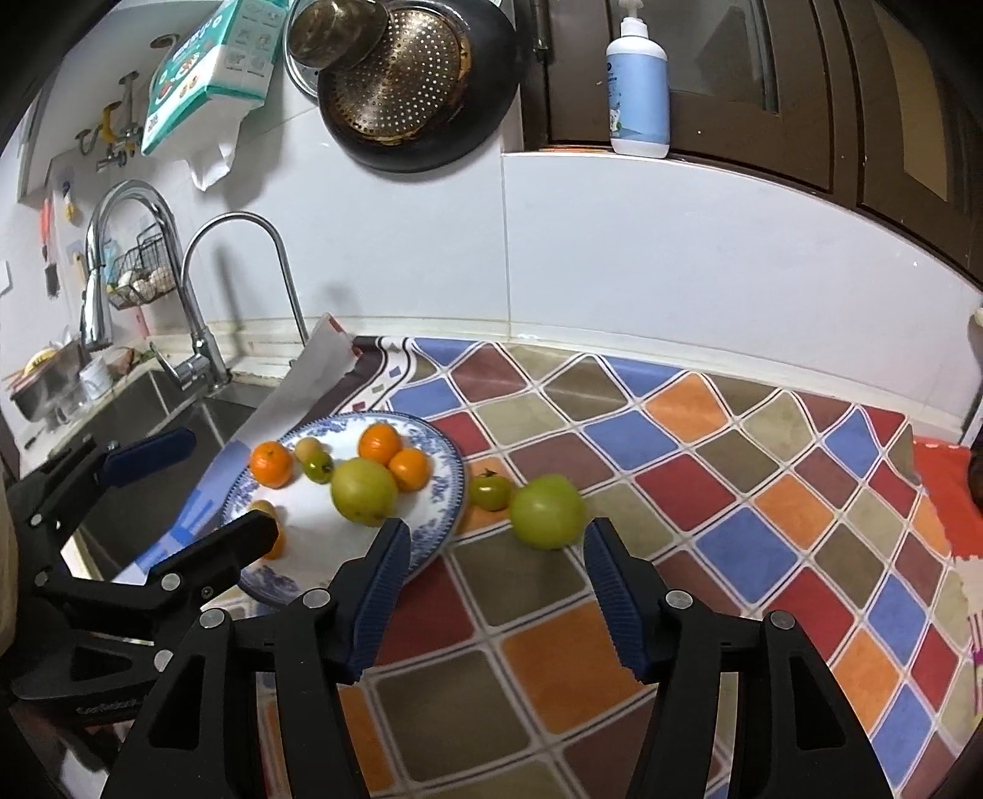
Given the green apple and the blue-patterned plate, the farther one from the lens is the blue-patterned plate.
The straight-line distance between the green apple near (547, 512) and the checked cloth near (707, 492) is 0.15 m.
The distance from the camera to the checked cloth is 0.28 m.
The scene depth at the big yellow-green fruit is 0.25 m.
